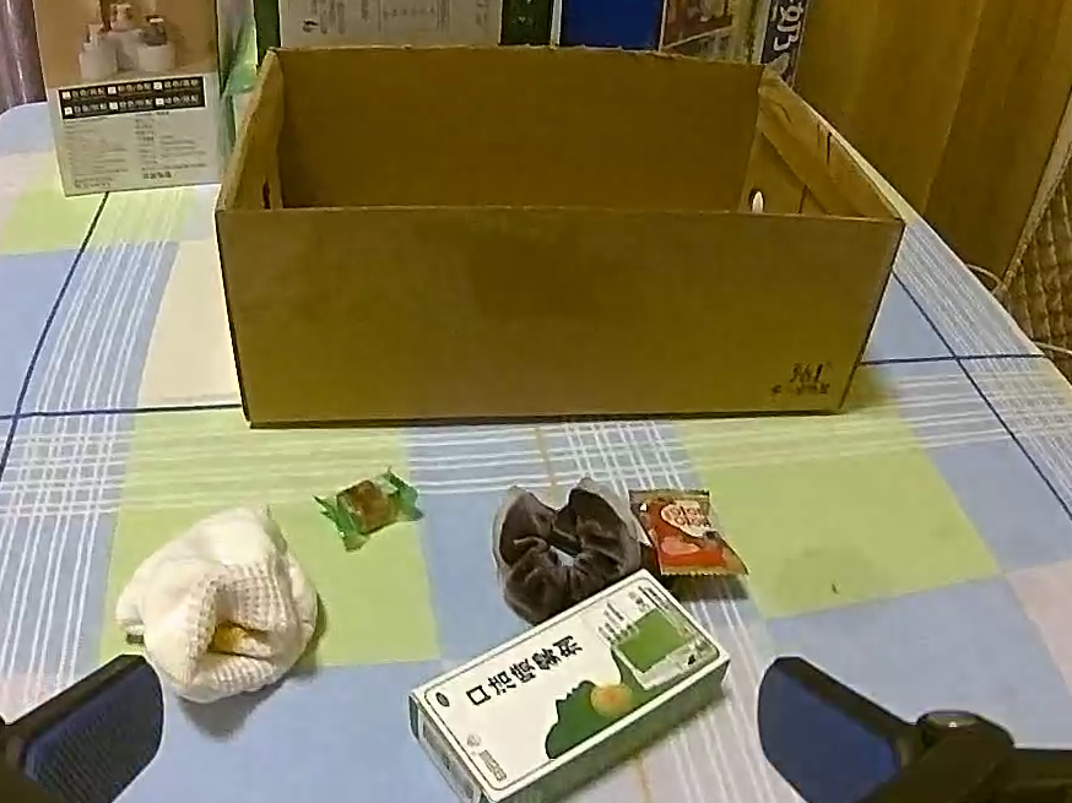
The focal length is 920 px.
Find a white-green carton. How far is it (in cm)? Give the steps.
Pixel: (564, 701)
Opposite edges: (531, 629), (612, 765)
Size in the image = sqrt((612 - 531)**2 + (765 - 629)**2) = 158 px
Real size ~ 6.2 cm
Distance = focal length * real size / size in the image = 920 * 6.2 / 158 = 36.1 cm
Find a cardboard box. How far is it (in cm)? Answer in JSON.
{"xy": [449, 231], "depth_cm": 40.3}
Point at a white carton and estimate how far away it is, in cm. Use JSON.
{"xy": [129, 4], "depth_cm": 55.5}
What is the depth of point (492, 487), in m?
0.456
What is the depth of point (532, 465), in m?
0.469
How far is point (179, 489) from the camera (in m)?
0.445
